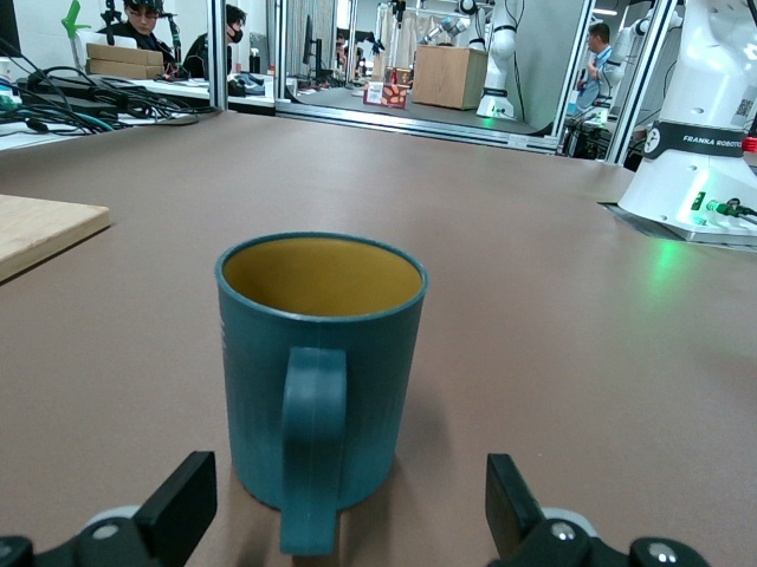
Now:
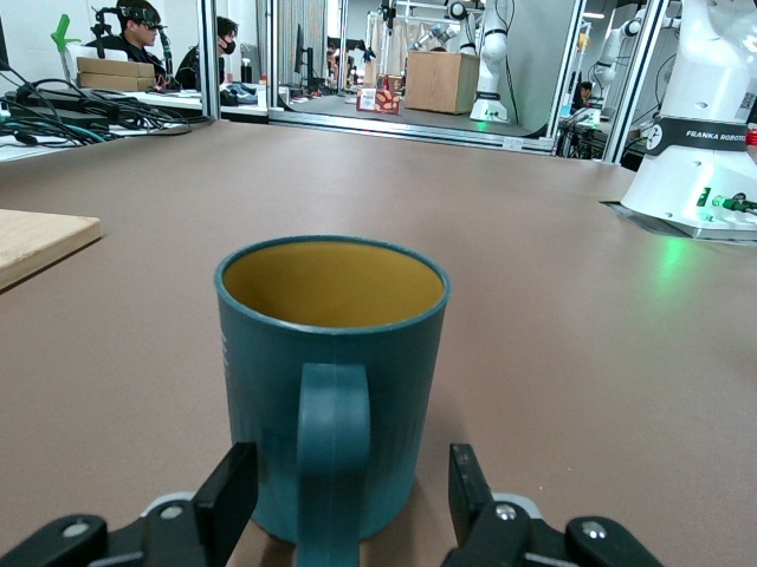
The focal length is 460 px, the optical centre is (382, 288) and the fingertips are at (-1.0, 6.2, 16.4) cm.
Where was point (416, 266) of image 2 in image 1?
[400, 263]
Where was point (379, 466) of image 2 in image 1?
[359, 443]
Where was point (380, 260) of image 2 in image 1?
[367, 256]
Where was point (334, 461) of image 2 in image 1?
[313, 435]
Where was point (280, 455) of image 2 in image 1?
[269, 428]
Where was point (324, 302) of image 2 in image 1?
[313, 294]
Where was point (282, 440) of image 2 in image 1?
[270, 414]
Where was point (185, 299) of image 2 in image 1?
[188, 287]
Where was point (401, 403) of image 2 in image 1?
[380, 384]
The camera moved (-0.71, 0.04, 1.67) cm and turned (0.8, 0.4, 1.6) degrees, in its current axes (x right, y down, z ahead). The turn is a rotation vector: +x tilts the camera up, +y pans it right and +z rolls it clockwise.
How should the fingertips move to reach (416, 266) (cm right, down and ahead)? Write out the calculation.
Match in image 1: (400, 263)
Lens distortion: small
Without the rotation = (400, 263) rotated by (-0.8, -0.4, -1.6) degrees = (396, 269)
Shift in x = 396 - 416 = -20 px
Pixels from centre = 396 - 382 = 14 px
Depth = (focal length × move right - pixels from centre × move ahead) / shift = (460 × (-0.71) - 14 × 1.67) / (-20) = (-326.6 - 23.38) / (-20) = -349.98 / (-20) = 17.5 cm
Right of the camera = (x - centre x) × depth / focal length = (416 - 382) × 17.5 / 460 = 1.3 cm
Down from the camera = (y - centre y) × depth / focal length = (266 - 288) × 17.5 / 460 = -0.8 cm
From the fingertips = (right, down, depth) - fingertips = (1.3, -0.8, 17.5) - (-1.0, 6.2, 16.4) = (2.3, -7.0, 1.1) cm
Is that point where the fingertips would close? no
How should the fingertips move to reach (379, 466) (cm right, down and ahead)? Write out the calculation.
Match in image 1: (359, 443)
Lens distortion: small
Without the rotation = (359, 443) rotated by (-0.8, -0.4, -1.6) degrees = (360, 451)
Shift in x = 360 - 379 = -19 px
Pixels from centre = 360 - 382 = -22 px
Depth = (focal length × move right - pixels from centre × move ahead) / shift = (460 × (-0.71) - (-22) × 1.67) / (-19) = (-326.6 - (-36.74)) / (-19) = -289.86 / (-19) = 15.3 cm
Right of the camera = (x - centre x) × depth / focal length = (379 - 382) × 15.3 / 460 = -0.1 cm
Down from the camera = (y - centre y) × depth / focal length = (466 - 288) × 15.3 / 460 = 5.9 cm
From the fingertips = (right, down, depth) - fingertips = (-0.1, 5.9, 15.3) - (-1.0, 6.2, 16.4) = (0.9, -0.3, -1.1) cm
Is that point where the fingertips would close? yes
